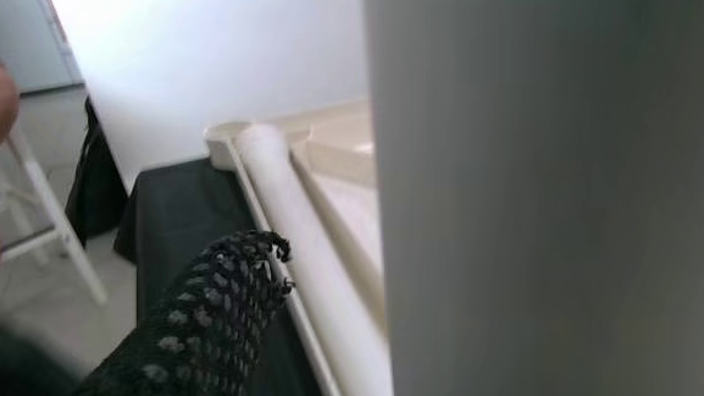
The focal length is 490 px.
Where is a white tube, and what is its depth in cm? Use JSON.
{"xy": [284, 213], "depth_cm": 31.6}
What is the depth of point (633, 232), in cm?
5.4
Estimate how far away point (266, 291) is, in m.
0.09
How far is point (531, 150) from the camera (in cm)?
5.4
